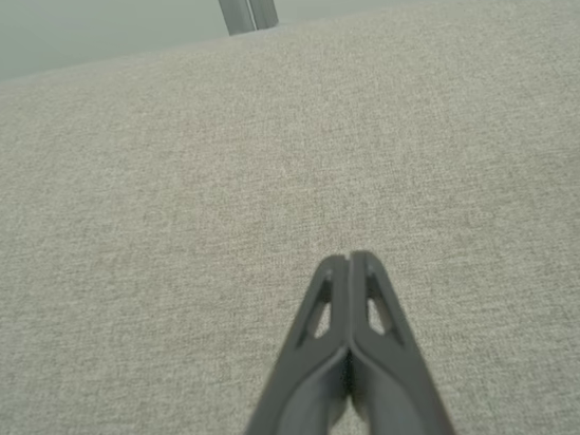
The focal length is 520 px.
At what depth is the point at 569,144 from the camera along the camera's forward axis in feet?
0.723

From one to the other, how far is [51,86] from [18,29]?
0.350 meters

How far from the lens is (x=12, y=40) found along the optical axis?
683 mm

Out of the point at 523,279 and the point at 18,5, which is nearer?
the point at 523,279

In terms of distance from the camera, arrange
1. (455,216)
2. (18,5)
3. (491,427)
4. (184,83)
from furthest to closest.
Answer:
(18,5), (184,83), (455,216), (491,427)

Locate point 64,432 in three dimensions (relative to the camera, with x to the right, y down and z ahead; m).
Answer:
(-0.074, 0.072, 0.175)

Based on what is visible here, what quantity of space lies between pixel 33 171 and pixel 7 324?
4.32 inches

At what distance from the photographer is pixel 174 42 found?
0.696m

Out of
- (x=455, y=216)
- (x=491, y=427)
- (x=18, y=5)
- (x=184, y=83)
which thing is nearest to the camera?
(x=491, y=427)

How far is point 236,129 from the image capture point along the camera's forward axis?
0.916 ft

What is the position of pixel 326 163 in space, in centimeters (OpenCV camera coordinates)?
(1.8, -2.5, 24.2)

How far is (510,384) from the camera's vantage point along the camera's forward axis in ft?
0.499

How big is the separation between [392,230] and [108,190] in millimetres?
148

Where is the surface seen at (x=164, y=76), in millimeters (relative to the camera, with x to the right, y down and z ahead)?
(-84, -94, 357)

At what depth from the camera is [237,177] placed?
0.816ft

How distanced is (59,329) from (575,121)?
0.240 metres

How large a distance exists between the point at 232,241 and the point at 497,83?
16.1cm

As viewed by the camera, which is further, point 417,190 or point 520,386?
point 417,190

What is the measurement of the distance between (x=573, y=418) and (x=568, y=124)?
0.468 feet

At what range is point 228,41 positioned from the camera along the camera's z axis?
1.268 ft

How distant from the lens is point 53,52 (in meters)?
0.695

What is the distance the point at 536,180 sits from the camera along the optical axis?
208 mm

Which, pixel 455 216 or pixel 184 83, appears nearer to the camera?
pixel 455 216
